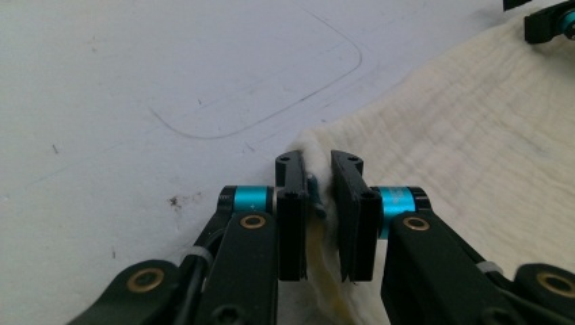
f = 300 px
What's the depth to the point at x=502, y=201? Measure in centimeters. Relative to the camera, the point at x=502, y=201 sits at a depth of 14.6 centimeters.
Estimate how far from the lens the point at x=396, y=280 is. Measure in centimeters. The camera is separated from the point at x=396, y=280 by 6.7 centimeters.
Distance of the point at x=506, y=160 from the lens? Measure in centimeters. In camera coordinates, the point at x=506, y=160 has a depth of 16.2 centimeters.
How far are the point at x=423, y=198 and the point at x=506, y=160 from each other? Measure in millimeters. The segment joining the point at x=423, y=198 and the point at x=506, y=160 has a length of 119 millimeters.
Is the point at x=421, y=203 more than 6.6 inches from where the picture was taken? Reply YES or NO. NO
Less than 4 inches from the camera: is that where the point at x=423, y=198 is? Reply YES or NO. YES
